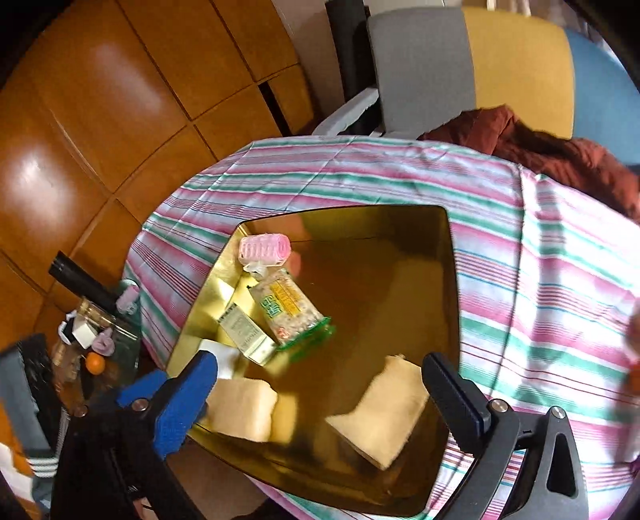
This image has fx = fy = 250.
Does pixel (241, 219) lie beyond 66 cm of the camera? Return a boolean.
False

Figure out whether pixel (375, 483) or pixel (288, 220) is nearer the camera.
Pixel (375, 483)

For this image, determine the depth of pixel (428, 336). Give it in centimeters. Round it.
Around 21 cm

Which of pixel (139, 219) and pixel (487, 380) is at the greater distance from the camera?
Pixel (139, 219)

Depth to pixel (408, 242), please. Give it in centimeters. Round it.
Around 28 cm

